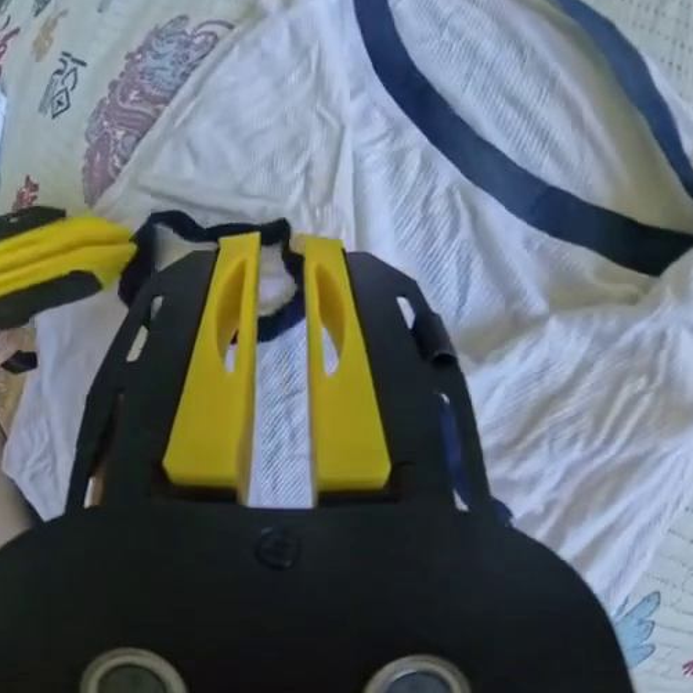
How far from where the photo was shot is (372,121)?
0.516 ft

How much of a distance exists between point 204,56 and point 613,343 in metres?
0.262

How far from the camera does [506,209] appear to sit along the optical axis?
148 millimetres

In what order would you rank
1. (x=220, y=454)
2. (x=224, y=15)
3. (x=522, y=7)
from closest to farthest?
(x=220, y=454)
(x=522, y=7)
(x=224, y=15)

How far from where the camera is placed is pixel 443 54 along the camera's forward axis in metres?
0.142

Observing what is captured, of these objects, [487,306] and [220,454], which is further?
[487,306]

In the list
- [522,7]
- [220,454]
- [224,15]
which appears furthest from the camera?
[224,15]

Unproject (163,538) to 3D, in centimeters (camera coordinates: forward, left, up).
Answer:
(5.0, 2.5, -2.9)

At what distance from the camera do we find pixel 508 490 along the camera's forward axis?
16.6 cm

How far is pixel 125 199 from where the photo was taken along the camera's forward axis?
0.682 feet

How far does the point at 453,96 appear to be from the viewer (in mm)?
145

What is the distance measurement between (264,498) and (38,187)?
11.88 inches

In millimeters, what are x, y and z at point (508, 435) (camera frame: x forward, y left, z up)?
(164, -70, -40)

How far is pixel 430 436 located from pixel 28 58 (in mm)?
477

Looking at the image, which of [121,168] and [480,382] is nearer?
[480,382]

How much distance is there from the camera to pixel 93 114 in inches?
8.18

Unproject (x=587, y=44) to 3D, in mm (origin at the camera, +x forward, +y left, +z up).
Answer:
(122, -116, 123)

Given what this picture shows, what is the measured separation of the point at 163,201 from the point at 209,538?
0.670 feet

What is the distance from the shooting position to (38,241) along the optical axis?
0.478 ft

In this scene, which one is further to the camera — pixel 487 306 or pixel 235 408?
pixel 487 306

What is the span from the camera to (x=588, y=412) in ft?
0.499

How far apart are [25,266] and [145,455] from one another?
15.2 centimetres

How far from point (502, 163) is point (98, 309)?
256mm
